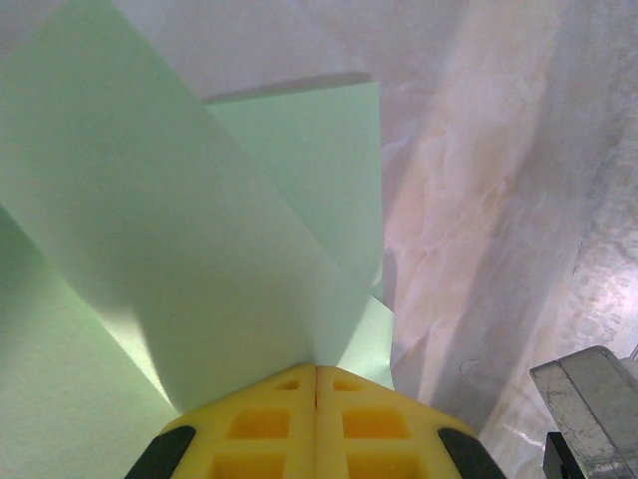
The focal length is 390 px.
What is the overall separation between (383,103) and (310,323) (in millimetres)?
52

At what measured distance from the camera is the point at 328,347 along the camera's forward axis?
94mm

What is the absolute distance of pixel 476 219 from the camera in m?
0.129

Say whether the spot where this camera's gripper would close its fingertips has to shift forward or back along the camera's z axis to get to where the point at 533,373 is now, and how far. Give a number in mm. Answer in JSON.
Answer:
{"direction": "forward", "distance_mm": 26}

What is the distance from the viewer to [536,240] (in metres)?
0.171

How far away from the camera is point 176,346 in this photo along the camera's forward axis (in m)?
0.068

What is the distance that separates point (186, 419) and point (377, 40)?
0.082 m

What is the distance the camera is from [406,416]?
68 millimetres

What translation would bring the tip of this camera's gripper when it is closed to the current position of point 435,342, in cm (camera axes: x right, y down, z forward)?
(4.1, -0.1, 3.8)

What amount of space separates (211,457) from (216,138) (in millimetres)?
49

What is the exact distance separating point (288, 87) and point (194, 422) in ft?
0.200

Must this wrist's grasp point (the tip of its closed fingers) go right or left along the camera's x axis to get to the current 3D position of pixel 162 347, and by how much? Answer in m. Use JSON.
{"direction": "left", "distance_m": 0.026}

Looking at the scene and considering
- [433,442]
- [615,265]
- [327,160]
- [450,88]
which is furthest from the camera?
[615,265]

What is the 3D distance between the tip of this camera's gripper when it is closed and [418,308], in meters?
0.043

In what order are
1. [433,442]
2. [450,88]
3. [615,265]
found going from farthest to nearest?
[615,265] → [450,88] → [433,442]

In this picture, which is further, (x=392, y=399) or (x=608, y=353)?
(x=608, y=353)

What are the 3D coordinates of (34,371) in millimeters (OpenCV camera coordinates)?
(-39, 18, 55)

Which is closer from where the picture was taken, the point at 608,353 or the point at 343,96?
the point at 343,96

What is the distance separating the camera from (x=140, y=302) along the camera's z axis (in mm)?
62

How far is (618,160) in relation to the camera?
0.739 feet

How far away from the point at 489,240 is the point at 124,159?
12.4 centimetres

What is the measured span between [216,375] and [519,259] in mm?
138

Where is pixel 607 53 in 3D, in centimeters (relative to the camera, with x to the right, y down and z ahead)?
(13.0, -8.4, 17.1)

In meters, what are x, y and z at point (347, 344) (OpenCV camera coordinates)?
(0.009, 0.025, 0.098)

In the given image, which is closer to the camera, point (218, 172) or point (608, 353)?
point (218, 172)

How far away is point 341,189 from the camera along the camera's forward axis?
8.5 centimetres

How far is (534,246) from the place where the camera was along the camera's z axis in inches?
6.72
